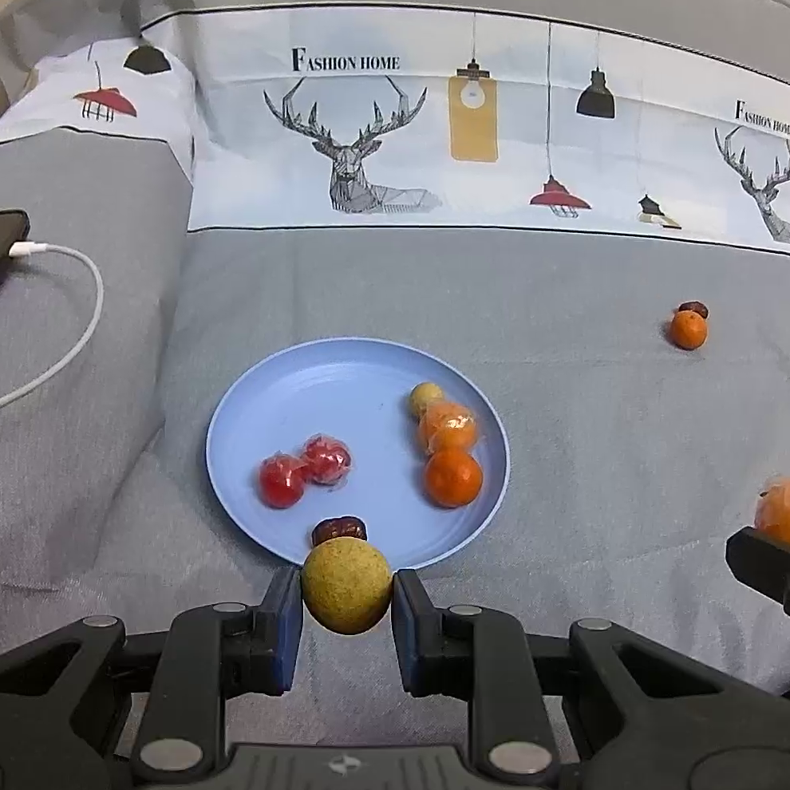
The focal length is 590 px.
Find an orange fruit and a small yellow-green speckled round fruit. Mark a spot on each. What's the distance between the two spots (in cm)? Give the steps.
Orange fruit: at (453, 475), depth: about 37.1 cm
Small yellow-green speckled round fruit: at (347, 576), depth: about 13.8 cm
Difference across the image: about 6.6 cm
Depth difference = 37.1 - 13.8 = 23.3 cm
Distance = sqrt(difference across the image^2 + depth difference^2) = sqrt(6.6^2 + 23.3^2) = 24.2 cm
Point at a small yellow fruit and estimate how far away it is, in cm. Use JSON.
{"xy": [427, 393], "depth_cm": 42.2}
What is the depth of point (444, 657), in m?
0.10
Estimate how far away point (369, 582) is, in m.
0.14
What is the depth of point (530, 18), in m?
0.57
